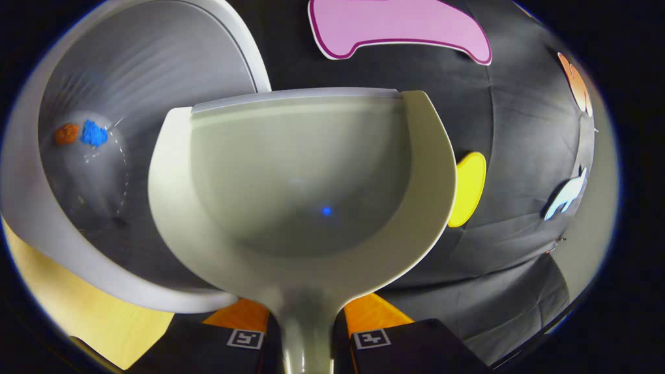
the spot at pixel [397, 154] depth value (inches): 6.8
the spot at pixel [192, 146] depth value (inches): 6.0
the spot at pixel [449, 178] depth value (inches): 5.2
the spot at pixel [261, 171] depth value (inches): 6.3
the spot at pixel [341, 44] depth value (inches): 9.3
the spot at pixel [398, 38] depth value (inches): 8.5
